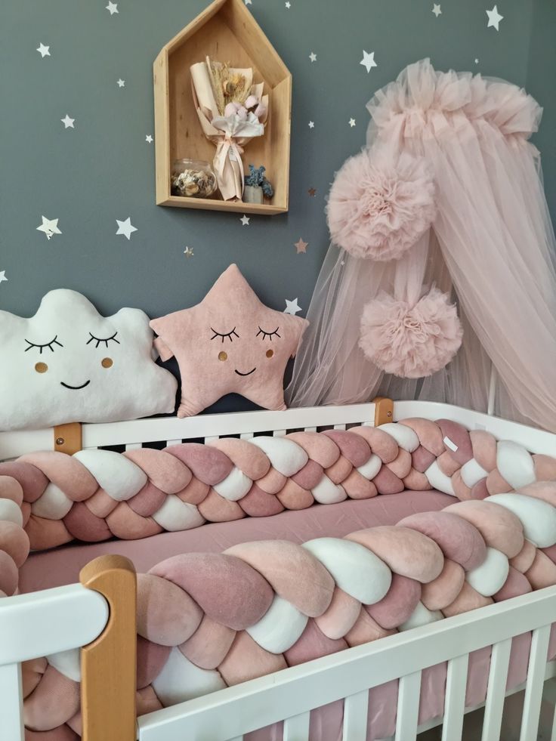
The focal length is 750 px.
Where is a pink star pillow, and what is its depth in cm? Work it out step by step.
Position in the image: (229, 345)
Edges: (156, 348), (298, 342)
Size in pixels = sqrt((298 - 156)^2 + (348 - 342)^2) = 142 px
True size ≈ 35.0 cm
Distance from the camera = focal length * true size / size in pixels = 750 * 35.0 / 142 = 184.9 cm
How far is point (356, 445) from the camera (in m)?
1.872
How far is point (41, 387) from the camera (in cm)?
163.2
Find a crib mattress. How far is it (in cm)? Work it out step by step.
Position in the image: (230, 535)
Edges: (22, 572), (451, 496)
Size in pixels = sqrt((451 - 22)^2 + (572 - 496)^2) = 436 px
True size ≈ 98.6 cm
Distance from the camera = focal length * true size / size in pixels = 750 * 98.6 / 436 = 169.6 cm
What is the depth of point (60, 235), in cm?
171.6
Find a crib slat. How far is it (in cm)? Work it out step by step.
Position in the image: (356, 717)
Edges: (352, 740), (359, 692)
Size in pixels = sqrt((359 - 352)^2 + (740 - 692)^2) = 49 px
True size ≈ 7.6 cm
Distance from the camera = focal length * true size / size in pixels = 750 * 7.6 / 49 = 116.3 cm
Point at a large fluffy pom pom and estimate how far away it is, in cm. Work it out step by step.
Position in the image: (380, 205)
Edges: (335, 242), (426, 167)
Size in pixels = sqrt((426 - 335)^2 + (242 - 167)^2) = 118 px
True size ≈ 27.5 cm
Distance from the camera = focal length * true size / size in pixels = 750 * 27.5 / 118 = 174.8 cm
